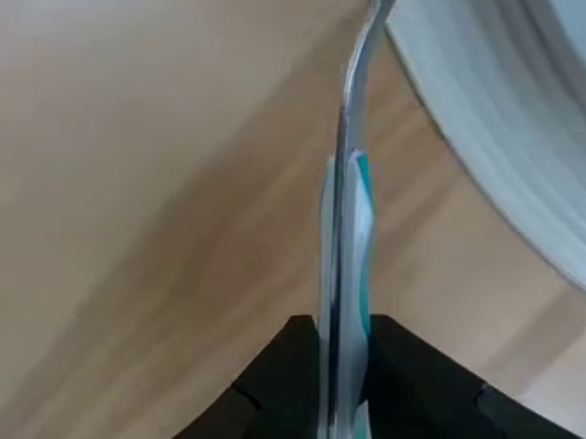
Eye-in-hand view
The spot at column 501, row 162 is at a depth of 138 millimetres.
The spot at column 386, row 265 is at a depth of 139 millimetres.
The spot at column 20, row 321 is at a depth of 121 millimetres.
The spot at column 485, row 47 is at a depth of 130 millimetres.
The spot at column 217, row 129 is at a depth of 124 millimetres.
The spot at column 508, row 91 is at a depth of 134 millimetres.
